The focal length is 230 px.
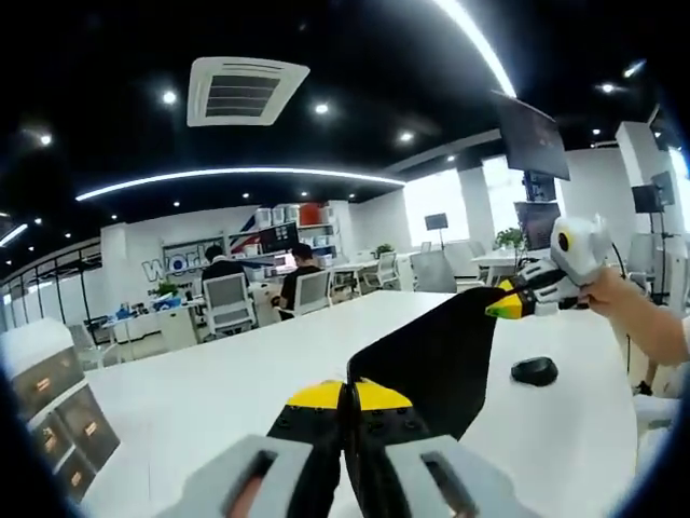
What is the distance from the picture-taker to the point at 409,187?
5.666 metres

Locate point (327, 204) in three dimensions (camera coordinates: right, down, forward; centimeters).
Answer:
(-58.2, -180.7, 577.4)

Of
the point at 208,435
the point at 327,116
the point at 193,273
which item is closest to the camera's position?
the point at 208,435

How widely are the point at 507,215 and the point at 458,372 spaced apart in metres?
4.950

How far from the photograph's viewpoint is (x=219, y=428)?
0.929 ft

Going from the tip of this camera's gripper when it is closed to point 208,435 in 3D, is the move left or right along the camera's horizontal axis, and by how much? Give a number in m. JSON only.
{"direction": "left", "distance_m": 0.242}

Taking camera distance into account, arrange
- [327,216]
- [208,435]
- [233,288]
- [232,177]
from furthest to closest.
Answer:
[327,216]
[232,177]
[233,288]
[208,435]

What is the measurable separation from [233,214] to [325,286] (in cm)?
381.7

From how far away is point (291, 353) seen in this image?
2.031 ft

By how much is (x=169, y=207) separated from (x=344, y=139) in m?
3.921

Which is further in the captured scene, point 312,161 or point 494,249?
point 312,161

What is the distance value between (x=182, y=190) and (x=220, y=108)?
3.028 meters

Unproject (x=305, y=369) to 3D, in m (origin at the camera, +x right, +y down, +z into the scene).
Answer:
(-0.107, 0.235, 0.514)

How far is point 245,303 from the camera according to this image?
2.111m

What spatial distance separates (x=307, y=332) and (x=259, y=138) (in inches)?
122.81

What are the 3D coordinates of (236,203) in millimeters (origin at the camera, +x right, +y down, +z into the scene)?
(-2666, -1650, 4724)

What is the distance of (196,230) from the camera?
162.72 inches

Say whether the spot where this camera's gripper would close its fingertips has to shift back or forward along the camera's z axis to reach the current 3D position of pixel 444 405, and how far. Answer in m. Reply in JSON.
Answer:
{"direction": "forward", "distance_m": 0.059}

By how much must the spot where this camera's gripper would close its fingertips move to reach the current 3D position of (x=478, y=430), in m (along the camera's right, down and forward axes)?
(0.186, 0.172, 0.102)

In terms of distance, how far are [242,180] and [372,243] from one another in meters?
3.783

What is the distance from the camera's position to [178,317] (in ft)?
6.174

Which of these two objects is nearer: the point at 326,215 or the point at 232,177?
the point at 232,177

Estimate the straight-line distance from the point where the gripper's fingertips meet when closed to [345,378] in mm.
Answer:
374

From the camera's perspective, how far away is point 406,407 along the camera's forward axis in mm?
78

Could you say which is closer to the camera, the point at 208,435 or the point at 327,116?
the point at 208,435

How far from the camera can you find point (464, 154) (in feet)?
12.851

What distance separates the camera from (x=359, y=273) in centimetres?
413.0
